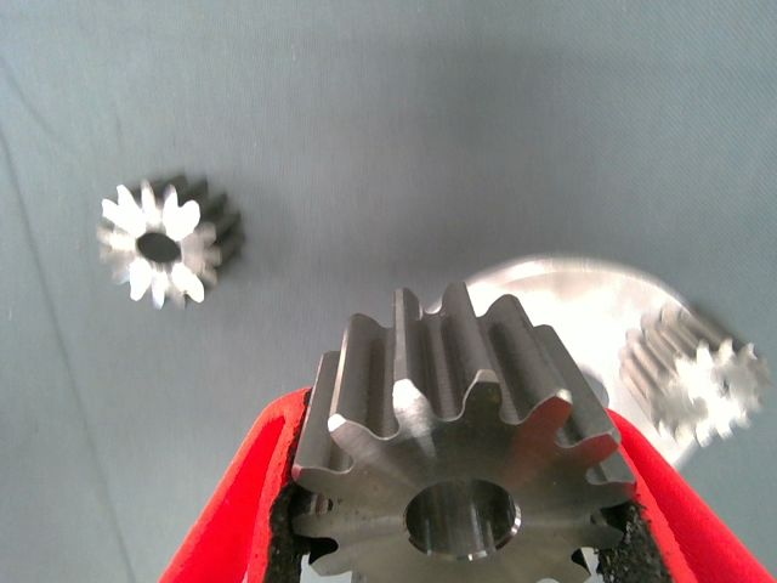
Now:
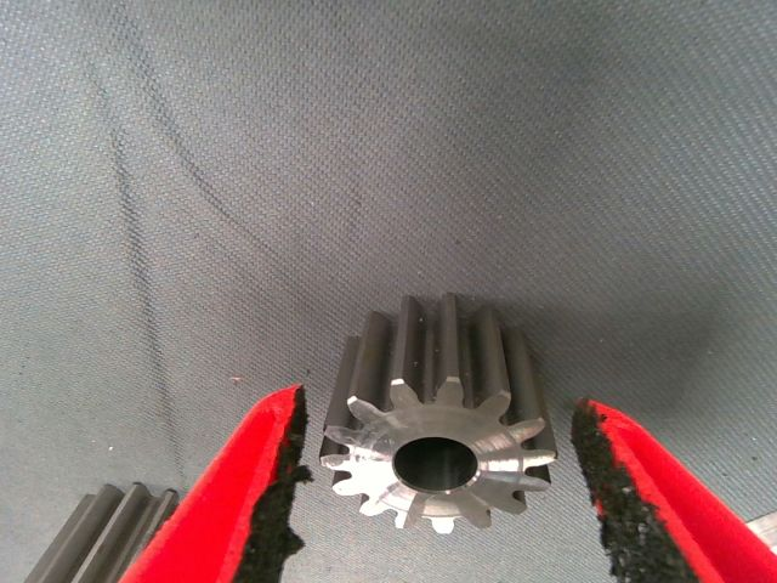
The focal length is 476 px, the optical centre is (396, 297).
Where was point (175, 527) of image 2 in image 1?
on the gripper
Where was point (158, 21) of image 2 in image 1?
out of view
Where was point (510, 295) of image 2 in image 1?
[209, 158]
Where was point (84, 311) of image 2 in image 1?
out of view
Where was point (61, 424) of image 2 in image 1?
out of view
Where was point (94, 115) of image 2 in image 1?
out of view
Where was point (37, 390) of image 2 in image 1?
out of view
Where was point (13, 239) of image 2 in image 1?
out of view
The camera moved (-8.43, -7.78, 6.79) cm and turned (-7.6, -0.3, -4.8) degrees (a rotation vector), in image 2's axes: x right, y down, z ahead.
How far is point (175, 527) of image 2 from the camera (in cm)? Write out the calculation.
Same point in image 1: it moves with the camera, so can't triangulate
Estimated depth: about 6.0 cm
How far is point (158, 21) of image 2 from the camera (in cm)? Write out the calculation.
Same point in image 1: out of view, so can't triangulate
Estimated depth: about 7.3 cm
